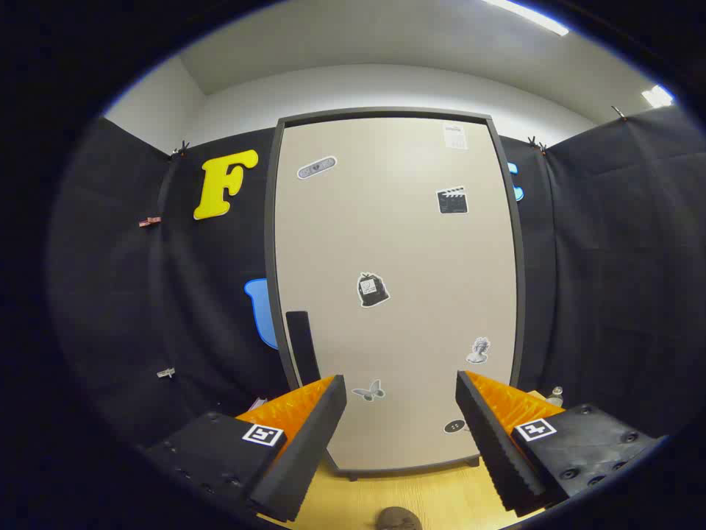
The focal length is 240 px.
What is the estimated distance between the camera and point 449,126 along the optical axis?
0.321m

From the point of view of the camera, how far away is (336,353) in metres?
0.327

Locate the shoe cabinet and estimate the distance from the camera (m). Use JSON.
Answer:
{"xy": [393, 295], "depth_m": 0.320}

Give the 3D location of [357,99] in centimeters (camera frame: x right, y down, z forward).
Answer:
(-3.3, -91.8, 90.4)

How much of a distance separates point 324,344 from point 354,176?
0.917 feet

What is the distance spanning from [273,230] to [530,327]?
112.6 centimetres

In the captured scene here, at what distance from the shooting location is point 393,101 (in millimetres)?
904

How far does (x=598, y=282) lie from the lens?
611 mm

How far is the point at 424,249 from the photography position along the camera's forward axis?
0.317 m

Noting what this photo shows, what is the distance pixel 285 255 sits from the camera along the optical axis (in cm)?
33.8

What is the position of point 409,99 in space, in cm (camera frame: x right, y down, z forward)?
(22.1, -94.6, 90.3)

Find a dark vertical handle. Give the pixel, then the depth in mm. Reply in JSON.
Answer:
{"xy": [303, 346], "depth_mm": 332}

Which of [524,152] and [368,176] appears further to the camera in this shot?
[524,152]

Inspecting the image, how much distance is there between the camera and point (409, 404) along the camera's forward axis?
1.043 ft

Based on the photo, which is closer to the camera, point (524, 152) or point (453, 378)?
point (453, 378)

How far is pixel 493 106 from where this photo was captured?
88.7 centimetres

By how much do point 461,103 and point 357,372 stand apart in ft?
4.590

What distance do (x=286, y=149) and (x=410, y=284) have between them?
0.318 metres

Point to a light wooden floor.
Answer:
(437, 497)
